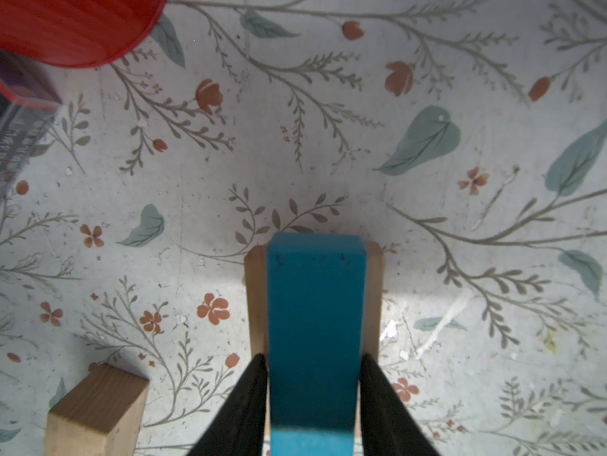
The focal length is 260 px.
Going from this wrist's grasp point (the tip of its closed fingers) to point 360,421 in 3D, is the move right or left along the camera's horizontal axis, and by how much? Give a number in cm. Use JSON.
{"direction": "right", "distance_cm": 1.7}

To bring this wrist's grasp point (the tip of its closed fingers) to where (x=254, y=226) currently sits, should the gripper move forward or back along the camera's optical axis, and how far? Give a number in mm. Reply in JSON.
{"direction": "forward", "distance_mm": 24}

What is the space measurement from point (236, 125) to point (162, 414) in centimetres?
16.0

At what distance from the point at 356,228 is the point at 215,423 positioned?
80 millimetres

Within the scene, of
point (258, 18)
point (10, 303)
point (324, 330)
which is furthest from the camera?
point (10, 303)

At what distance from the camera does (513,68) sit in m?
0.091

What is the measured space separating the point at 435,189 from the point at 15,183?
0.197 meters

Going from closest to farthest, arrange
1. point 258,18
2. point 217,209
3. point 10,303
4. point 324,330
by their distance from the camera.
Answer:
point 324,330
point 258,18
point 217,209
point 10,303

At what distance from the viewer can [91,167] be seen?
0.122 metres

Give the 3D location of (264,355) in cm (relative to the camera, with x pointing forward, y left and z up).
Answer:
(9.6, 1.4, -4.4)

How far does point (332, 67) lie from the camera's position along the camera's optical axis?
9.9 cm

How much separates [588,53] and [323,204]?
4.34 inches

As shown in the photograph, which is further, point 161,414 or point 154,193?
point 161,414

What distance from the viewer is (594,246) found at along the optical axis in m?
0.103

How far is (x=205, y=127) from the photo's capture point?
0.111m

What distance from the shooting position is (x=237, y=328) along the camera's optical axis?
0.134 m

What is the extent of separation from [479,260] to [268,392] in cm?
10.0

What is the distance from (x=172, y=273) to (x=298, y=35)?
116 millimetres

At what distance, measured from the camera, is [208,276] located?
0.423ft

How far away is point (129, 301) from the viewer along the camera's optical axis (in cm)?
13.8

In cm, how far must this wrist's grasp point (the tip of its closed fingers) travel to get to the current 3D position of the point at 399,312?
5.1

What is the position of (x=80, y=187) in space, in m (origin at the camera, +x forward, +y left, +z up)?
(0.125, 0.105, 0.018)

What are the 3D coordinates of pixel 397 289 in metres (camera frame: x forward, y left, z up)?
(0.119, -0.044, -0.027)

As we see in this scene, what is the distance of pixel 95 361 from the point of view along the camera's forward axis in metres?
0.152

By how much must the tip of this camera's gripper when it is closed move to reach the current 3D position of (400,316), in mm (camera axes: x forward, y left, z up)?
(26, -44, 9)

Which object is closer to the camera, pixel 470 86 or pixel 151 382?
pixel 470 86
